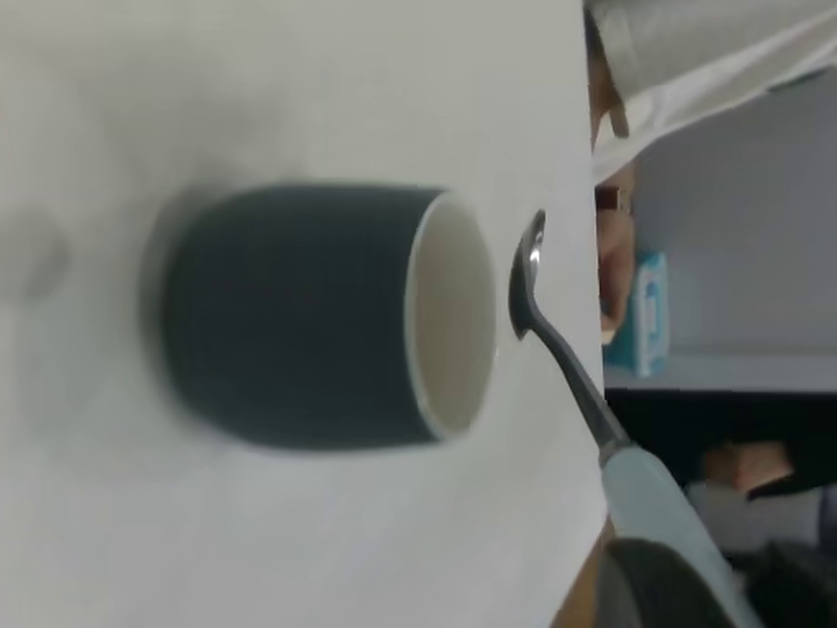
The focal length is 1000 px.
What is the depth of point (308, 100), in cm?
41.2
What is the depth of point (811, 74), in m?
0.98
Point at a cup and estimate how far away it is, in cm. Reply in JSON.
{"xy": [330, 312], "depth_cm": 29.1}
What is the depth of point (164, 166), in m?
0.33
